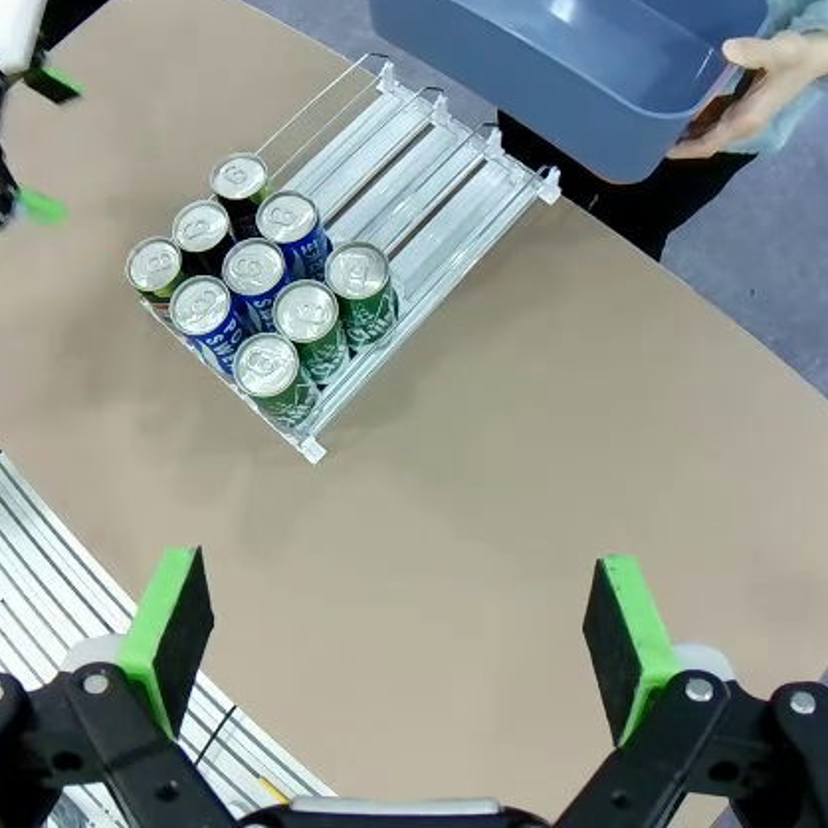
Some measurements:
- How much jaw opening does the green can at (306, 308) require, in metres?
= 0.043
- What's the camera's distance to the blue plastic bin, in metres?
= 0.546
